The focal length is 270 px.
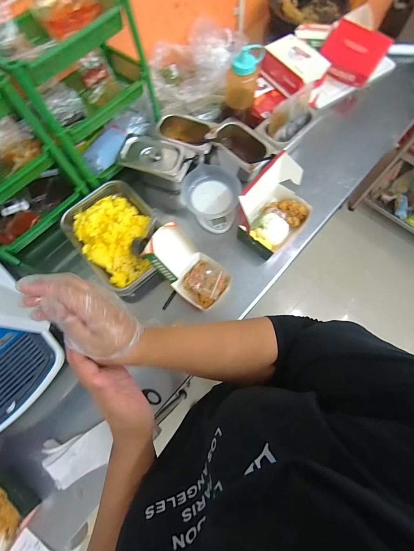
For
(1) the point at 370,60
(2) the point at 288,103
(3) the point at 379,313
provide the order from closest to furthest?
(2) the point at 288,103, (1) the point at 370,60, (3) the point at 379,313

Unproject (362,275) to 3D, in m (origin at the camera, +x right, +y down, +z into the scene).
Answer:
(1.077, -0.002, 1.849)

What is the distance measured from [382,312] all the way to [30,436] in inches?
80.00

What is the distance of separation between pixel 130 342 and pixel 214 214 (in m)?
0.50

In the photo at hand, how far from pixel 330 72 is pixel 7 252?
3.771 feet

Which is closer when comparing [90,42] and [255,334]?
[255,334]

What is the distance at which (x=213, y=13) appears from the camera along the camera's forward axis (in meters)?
0.97

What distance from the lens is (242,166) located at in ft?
2.36

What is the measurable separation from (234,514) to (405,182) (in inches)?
67.36

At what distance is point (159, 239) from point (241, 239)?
255mm

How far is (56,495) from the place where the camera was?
559mm

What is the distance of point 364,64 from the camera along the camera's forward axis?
2.767 ft

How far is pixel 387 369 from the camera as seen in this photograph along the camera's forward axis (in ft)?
0.77

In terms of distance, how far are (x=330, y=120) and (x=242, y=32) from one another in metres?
0.53

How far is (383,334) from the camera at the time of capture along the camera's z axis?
185.3cm

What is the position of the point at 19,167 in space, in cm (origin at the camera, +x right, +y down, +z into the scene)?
(-42.3, -24.5, 60.3)

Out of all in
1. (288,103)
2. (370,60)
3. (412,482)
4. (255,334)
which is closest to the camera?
(412,482)

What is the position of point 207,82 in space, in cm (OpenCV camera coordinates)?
(0.1, -56.0, 77.5)

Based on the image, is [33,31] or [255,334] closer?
[255,334]

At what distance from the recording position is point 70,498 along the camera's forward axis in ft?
1.87

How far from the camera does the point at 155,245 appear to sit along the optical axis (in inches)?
22.85

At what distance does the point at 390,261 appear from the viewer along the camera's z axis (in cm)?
169.6
